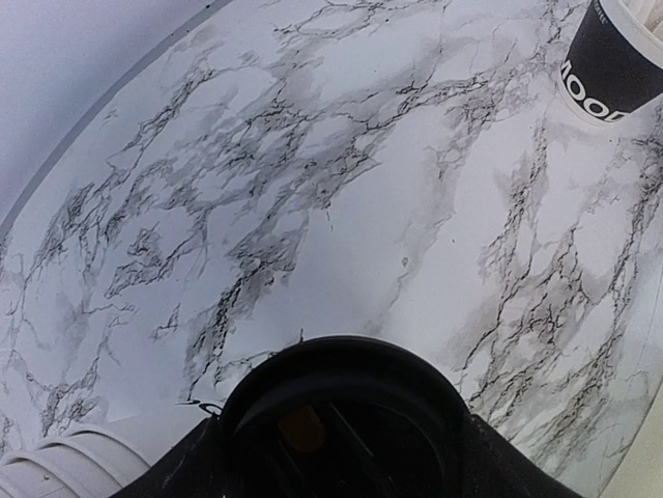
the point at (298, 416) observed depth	3.6 in
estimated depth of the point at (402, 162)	8.7 in
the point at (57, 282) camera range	9.6 in
